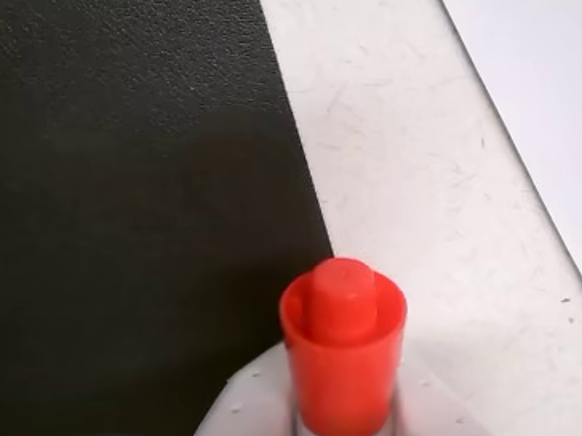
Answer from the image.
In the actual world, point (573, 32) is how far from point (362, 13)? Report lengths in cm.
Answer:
approx. 3.6 cm
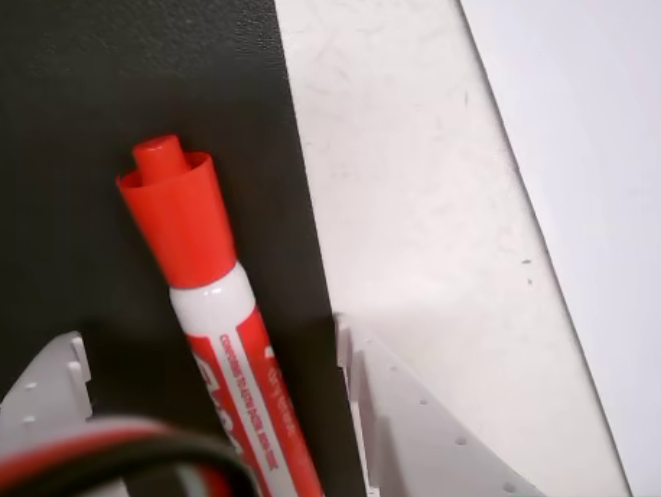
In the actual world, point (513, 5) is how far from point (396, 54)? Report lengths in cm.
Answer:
approx. 2.2 cm
